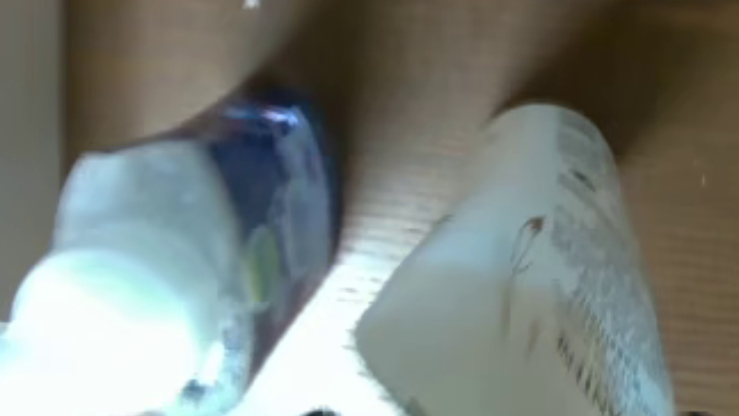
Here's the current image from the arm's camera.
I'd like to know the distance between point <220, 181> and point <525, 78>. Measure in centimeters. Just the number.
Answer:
12.0
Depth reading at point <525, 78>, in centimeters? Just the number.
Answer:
26.3
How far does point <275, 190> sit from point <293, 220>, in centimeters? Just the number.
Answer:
1.4
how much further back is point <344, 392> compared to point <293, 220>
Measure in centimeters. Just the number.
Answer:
7.6
